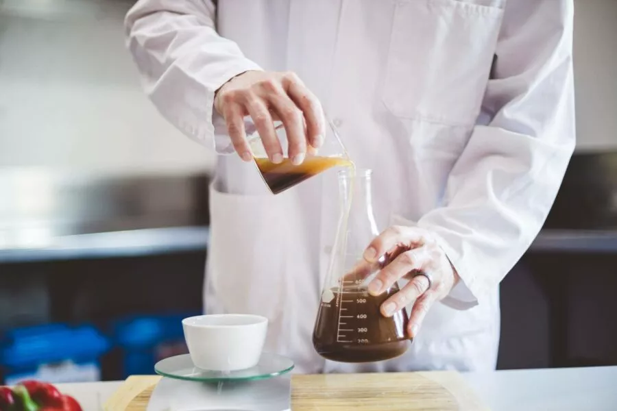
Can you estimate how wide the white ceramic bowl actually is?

around 3.5 inches

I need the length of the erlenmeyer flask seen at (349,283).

around 9.0 inches

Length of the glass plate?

around 6.1 inches

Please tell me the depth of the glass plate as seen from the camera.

around 44.6 inches

